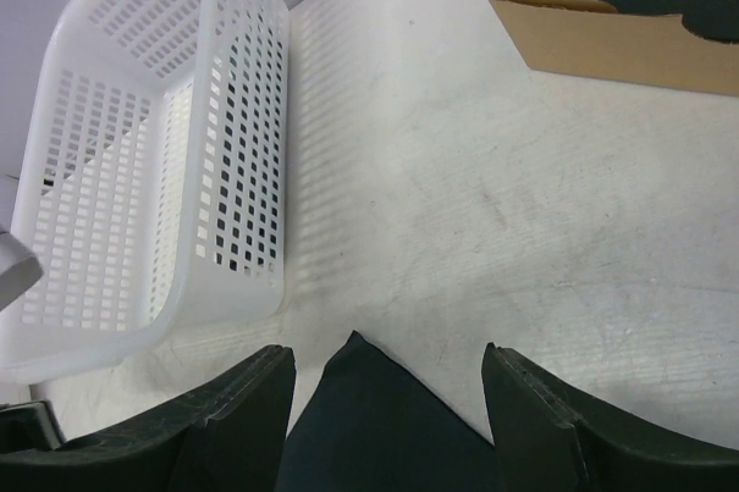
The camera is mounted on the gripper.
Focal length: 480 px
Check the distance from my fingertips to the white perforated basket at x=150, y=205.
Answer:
About 415 mm.
